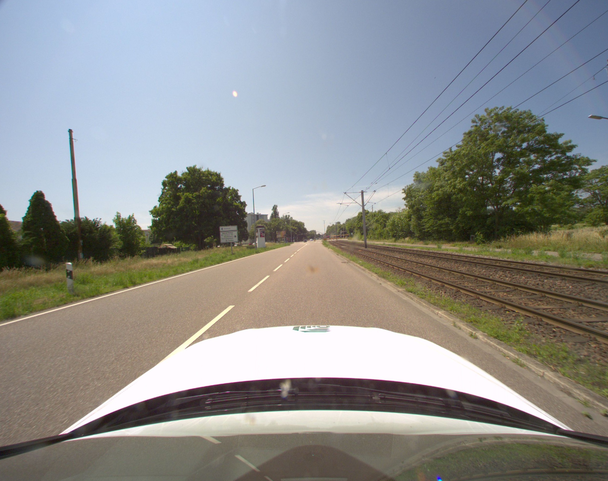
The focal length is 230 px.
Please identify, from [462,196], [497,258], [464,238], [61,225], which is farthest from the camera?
[464,238]

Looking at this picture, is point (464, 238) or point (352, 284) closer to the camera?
point (352, 284)

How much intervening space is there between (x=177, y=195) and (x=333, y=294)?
41.4 meters

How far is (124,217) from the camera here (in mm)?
24346

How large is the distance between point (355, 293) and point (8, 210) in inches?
856

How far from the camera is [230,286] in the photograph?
7537 millimetres

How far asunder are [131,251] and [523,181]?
39801 mm

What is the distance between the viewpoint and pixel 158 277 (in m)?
9.94

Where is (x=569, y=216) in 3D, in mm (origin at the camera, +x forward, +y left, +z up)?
(59497, -68332, 5760)

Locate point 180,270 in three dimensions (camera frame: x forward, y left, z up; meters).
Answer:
(12.28, 6.90, -1.66)

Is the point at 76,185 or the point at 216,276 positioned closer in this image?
the point at 216,276

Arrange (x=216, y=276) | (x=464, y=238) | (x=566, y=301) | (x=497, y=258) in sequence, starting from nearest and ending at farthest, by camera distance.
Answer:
1. (x=566, y=301)
2. (x=216, y=276)
3. (x=497, y=258)
4. (x=464, y=238)

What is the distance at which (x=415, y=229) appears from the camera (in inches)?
1392

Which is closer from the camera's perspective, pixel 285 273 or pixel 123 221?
pixel 285 273

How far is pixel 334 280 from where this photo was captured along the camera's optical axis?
8448mm

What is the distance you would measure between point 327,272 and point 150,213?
37.9 meters

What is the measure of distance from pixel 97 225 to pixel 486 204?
119 ft

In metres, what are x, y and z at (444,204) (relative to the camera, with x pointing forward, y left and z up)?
(27.69, -16.61, 4.19)

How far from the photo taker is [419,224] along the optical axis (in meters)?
35.2

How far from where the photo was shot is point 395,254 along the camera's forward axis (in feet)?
58.1

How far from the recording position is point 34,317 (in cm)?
491

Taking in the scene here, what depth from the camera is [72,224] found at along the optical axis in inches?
667

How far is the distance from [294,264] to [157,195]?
32.3m
